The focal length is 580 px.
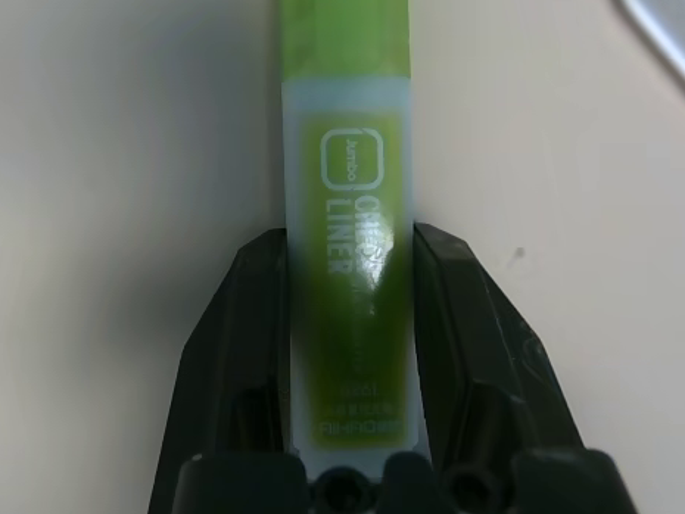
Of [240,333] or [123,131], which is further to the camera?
[123,131]

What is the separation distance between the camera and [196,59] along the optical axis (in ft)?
0.37

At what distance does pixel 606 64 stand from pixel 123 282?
0.11 m

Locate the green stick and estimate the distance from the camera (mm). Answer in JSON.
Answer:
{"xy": [345, 164], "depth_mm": 105}

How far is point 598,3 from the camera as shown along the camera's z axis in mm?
118

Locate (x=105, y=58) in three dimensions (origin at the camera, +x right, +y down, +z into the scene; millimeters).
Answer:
(-47, -40, 112)

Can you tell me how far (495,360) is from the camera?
0.08 m

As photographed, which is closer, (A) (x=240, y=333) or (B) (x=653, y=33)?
(A) (x=240, y=333)

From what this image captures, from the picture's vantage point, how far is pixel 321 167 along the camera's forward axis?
105 millimetres

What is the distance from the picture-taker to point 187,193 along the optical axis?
115 millimetres

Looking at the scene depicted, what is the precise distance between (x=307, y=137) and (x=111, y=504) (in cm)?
8.4

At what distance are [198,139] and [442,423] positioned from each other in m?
0.07

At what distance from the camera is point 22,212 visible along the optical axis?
113 millimetres

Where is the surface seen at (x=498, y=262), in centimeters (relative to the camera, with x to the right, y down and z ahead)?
(3.2, 0.1, 12.1)

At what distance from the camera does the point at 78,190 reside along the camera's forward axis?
113 millimetres

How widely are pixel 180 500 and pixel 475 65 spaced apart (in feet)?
0.31

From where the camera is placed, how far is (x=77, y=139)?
113 millimetres
